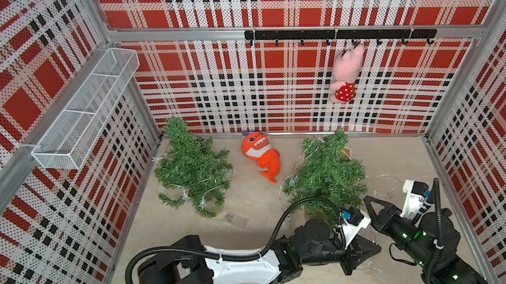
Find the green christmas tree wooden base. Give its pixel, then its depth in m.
(195, 171), 0.776 m
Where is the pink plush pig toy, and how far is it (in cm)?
(347, 67), 94.3 cm
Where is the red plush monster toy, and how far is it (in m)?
(257, 146), 1.088 m
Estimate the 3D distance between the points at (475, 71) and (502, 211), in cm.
47.7
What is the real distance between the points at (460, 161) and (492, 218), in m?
0.247
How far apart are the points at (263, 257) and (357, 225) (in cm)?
22.2
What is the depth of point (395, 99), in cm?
115.9
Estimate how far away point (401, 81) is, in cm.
108.8
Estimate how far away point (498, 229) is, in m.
0.898
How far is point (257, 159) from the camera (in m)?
1.089
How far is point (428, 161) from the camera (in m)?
1.162
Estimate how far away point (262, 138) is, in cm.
111.0
